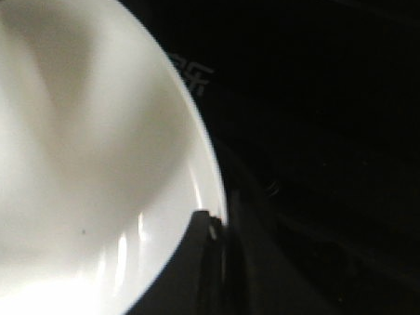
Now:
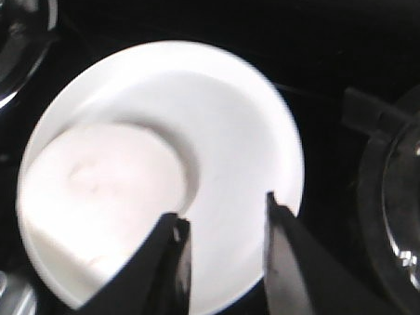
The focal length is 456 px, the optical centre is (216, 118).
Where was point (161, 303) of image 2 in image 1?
on the gripper
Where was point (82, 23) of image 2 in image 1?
out of view
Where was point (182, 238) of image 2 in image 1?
on the gripper
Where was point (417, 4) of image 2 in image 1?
out of view
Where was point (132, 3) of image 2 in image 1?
out of view
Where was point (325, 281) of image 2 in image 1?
on the gripper
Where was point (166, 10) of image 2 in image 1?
out of view
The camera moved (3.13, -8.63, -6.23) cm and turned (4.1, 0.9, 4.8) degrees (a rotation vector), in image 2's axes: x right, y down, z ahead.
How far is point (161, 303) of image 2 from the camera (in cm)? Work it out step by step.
Match in image 1: it moves with the camera, so can't triangulate
Depth ≈ 7.8 cm
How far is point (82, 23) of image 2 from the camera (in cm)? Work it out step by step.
Match in image 1: out of view, so can't triangulate
Depth ≈ 36.3 cm
